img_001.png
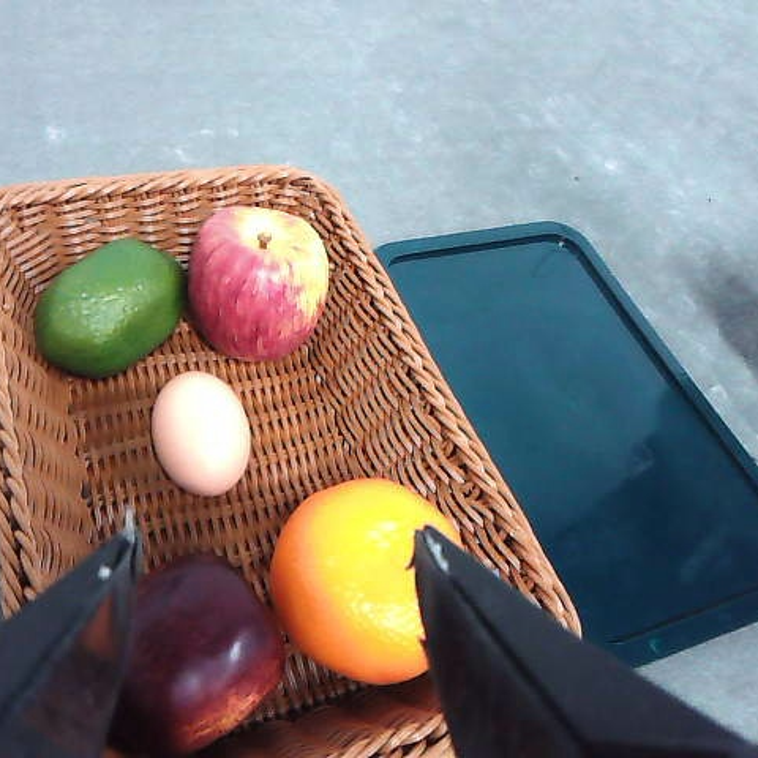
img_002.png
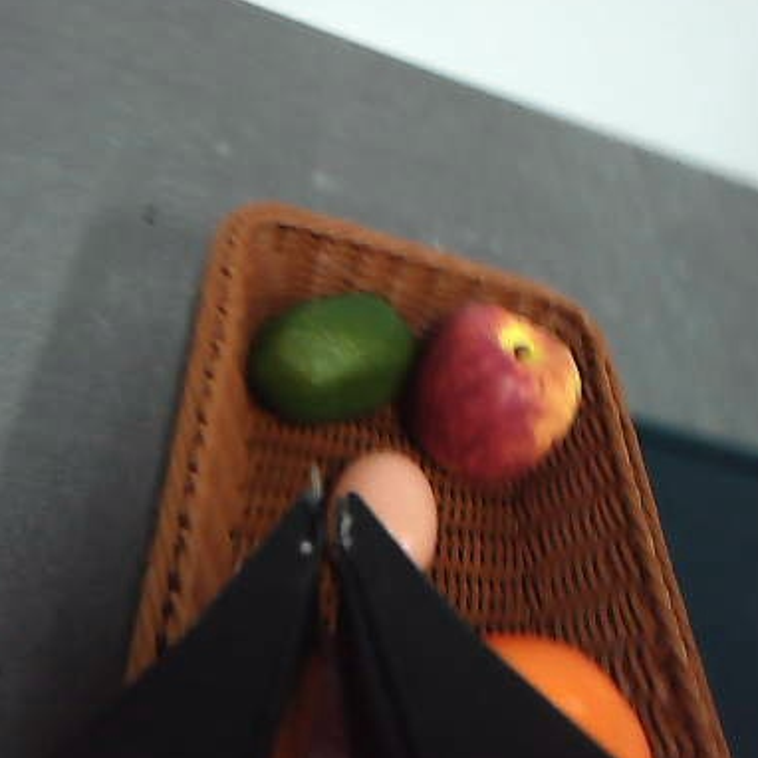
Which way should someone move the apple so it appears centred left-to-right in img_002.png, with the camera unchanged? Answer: left
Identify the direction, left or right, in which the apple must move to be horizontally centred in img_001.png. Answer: right
